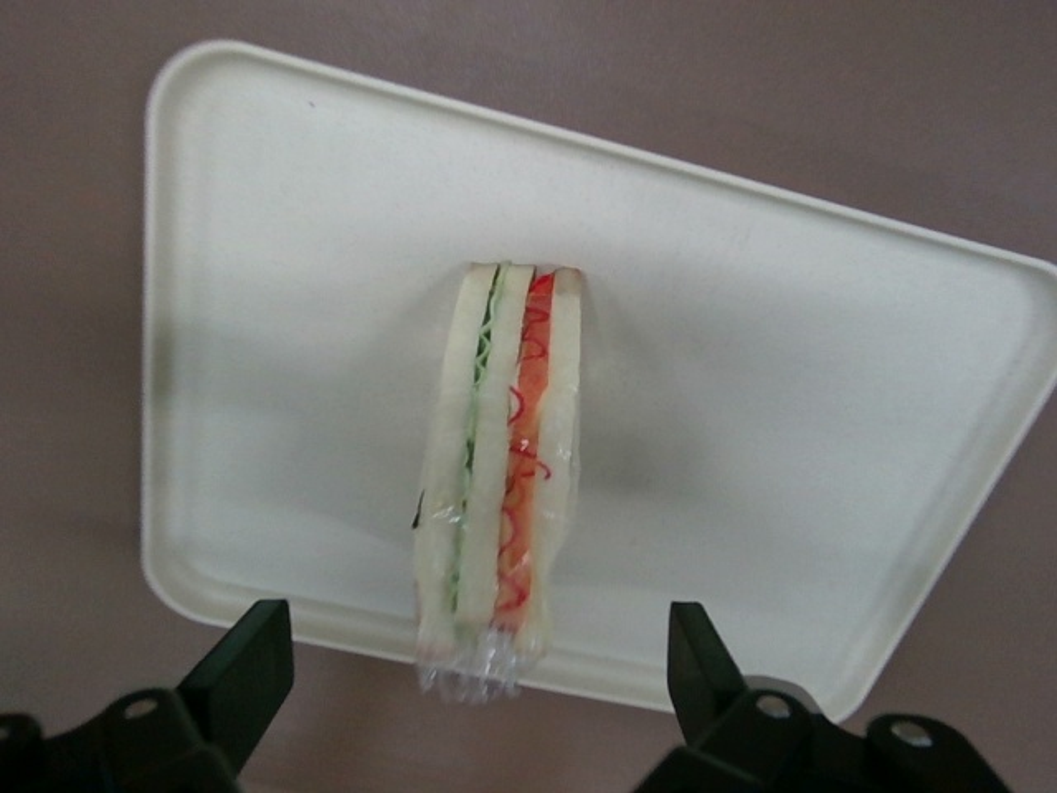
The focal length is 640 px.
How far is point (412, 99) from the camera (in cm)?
23.9
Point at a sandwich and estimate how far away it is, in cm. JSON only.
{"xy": [496, 479], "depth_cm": 21.2}
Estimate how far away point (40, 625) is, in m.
0.340
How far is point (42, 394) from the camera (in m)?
0.289
